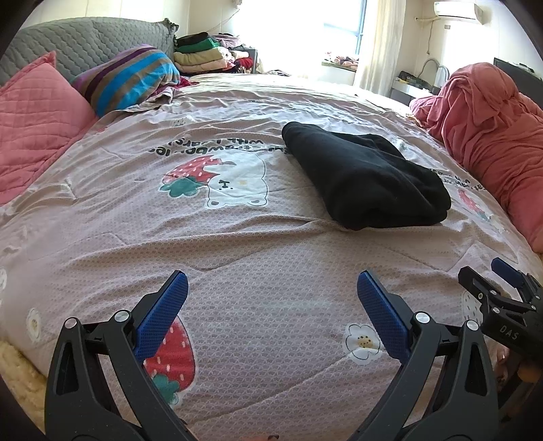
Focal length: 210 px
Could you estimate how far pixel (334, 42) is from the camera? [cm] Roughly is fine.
Roughly 210 centimeters.
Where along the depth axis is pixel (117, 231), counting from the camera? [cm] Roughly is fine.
Roughly 18 centimeters.
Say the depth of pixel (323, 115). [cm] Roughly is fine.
Roughly 57 centimeters.
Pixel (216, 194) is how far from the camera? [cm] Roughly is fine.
Roughly 25 centimeters.
